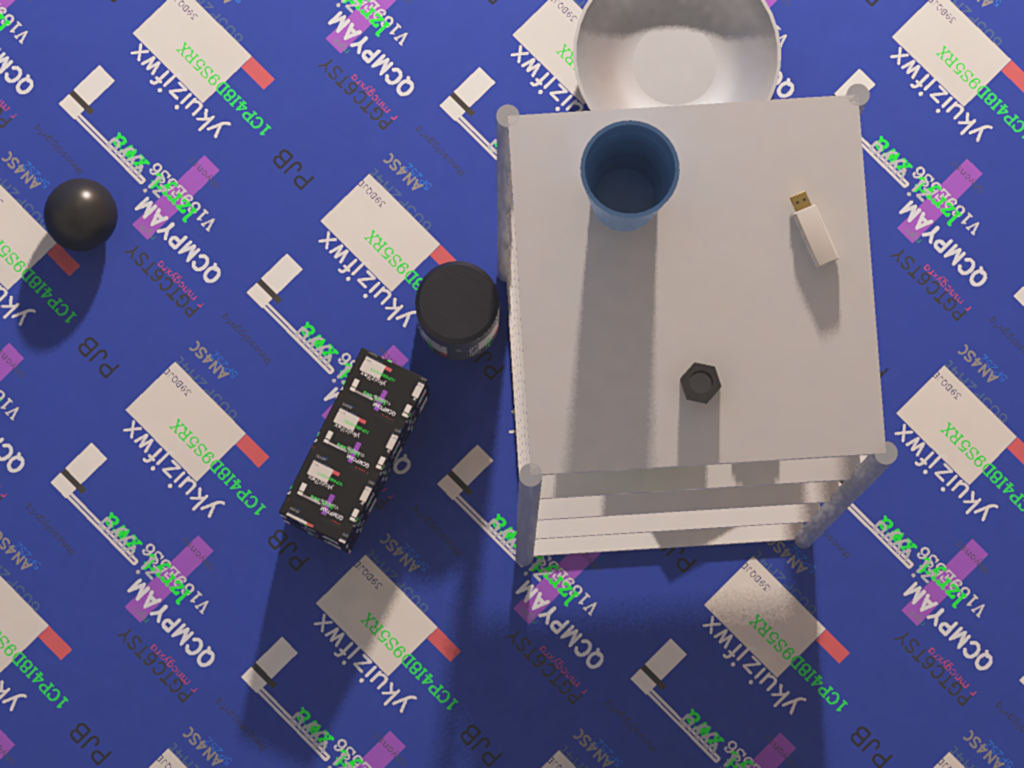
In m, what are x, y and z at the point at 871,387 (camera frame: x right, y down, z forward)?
(0.256, 0.002, 2.460)

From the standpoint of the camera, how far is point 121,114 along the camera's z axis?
317.3 centimetres

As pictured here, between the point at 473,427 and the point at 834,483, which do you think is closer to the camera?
the point at 834,483

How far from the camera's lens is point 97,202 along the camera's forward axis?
3.10 m

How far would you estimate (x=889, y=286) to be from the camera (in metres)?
3.15

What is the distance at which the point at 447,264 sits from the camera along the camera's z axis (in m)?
3.04

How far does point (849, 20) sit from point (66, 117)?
2.379ft

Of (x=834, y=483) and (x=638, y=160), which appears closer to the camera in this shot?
(x=638, y=160)

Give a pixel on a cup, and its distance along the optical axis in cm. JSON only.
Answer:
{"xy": [629, 173], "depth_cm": 247.7}

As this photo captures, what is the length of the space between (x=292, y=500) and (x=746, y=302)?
2.247 feet

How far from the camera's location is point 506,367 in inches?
123.70

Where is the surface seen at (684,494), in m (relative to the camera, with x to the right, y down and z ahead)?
(0.139, 0.089, 2.784)

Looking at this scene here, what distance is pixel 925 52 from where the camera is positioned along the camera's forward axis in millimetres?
3183

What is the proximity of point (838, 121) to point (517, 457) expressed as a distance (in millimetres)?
730

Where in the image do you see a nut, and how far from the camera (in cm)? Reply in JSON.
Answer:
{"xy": [709, 373], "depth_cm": 244.8}

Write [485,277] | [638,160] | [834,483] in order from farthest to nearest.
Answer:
[485,277] > [834,483] > [638,160]

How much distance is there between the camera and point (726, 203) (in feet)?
8.13

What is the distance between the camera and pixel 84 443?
313.1cm

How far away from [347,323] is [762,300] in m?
0.75
